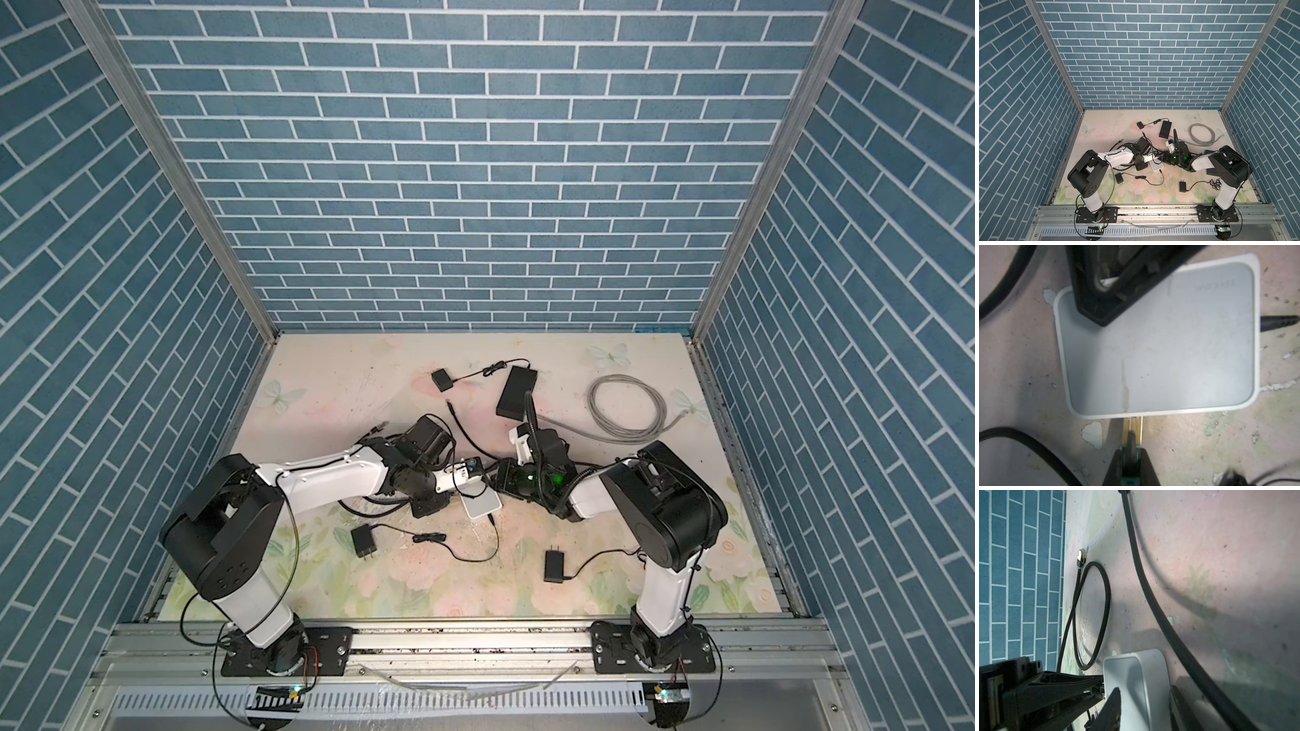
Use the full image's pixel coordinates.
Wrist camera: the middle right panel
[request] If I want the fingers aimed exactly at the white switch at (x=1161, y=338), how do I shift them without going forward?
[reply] Right 0.020 metres, then up 0.070 metres.
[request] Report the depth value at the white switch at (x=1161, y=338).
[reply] 0.081 metres.
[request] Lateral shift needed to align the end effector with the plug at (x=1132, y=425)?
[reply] Right 0.003 metres.
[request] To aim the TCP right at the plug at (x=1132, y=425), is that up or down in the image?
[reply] Up.
